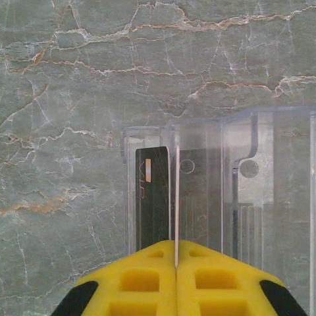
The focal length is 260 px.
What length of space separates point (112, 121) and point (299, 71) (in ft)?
0.363

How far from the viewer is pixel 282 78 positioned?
0.140m

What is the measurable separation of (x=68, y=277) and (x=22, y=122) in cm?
9.6

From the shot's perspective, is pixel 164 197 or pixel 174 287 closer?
pixel 174 287

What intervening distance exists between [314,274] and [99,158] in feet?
0.461

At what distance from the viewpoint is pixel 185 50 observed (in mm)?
146

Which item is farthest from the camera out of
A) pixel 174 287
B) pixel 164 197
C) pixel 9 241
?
pixel 9 241

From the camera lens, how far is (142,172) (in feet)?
0.426

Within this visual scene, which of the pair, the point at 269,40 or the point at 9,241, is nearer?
the point at 269,40

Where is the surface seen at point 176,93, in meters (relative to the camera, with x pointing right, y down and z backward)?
(0.010, -0.037, -0.147)

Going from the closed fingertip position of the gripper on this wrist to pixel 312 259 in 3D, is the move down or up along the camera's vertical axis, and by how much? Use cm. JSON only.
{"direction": "down", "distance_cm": 2.4}

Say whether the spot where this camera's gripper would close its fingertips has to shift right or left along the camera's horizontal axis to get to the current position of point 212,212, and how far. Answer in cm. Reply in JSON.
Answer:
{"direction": "right", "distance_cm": 2.4}

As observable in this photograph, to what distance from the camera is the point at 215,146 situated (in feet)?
0.476

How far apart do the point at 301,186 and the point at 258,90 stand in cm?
6.0

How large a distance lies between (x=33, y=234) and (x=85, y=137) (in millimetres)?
66

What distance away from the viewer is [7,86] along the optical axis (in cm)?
15.8

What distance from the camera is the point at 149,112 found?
14.9cm

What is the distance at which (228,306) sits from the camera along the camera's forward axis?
5.8 cm

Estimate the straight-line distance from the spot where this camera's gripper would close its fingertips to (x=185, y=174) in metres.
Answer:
0.061

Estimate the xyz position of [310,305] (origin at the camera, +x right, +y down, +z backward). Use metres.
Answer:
(0.088, 0.085, -0.141)

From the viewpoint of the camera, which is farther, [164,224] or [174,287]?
[164,224]

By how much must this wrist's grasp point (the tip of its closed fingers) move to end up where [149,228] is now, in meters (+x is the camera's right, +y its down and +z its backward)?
(-0.011, 0.001, -0.035)

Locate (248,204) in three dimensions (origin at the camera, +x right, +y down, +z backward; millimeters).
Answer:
(52, 27, -145)

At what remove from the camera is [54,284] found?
0.519 ft

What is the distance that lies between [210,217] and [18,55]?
14.8 centimetres

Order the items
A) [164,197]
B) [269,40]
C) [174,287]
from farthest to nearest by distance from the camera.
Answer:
[269,40] → [164,197] → [174,287]

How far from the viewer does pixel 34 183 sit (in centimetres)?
15.8
